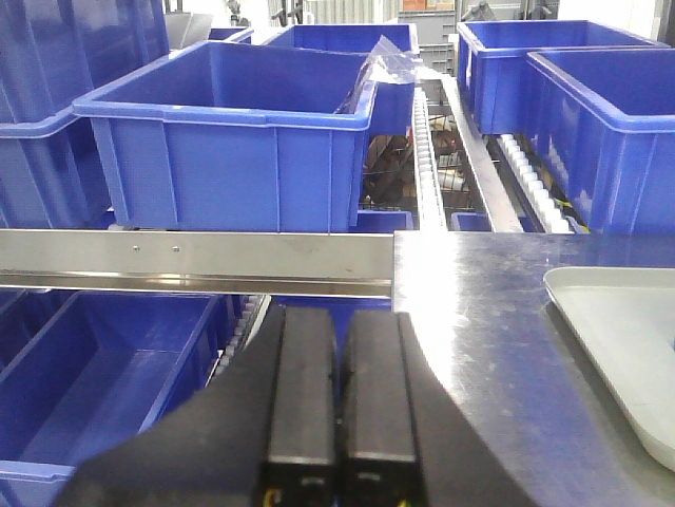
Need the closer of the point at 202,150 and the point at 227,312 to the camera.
The point at 202,150.
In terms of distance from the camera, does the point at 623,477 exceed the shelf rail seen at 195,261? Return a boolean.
False
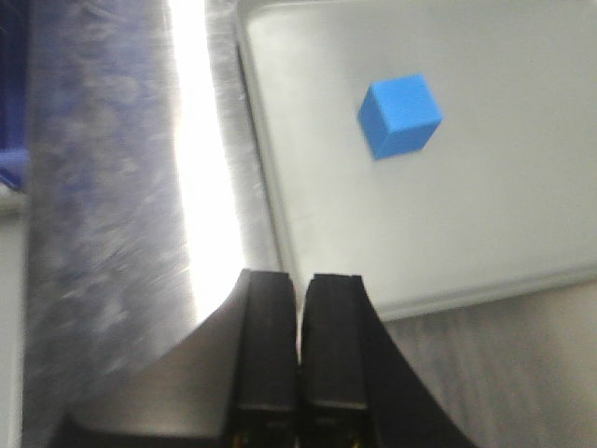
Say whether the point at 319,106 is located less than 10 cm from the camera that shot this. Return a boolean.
False
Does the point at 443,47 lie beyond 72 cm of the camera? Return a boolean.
False
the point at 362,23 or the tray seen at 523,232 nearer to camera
The tray seen at 523,232.
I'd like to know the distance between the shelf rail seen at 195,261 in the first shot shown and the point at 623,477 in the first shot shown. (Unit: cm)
Approx. 52.7 cm.
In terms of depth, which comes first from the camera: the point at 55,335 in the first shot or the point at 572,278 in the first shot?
The point at 572,278 in the first shot.
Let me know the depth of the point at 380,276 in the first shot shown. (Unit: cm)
Approx. 66.9 cm.
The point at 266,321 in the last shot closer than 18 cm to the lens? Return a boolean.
True
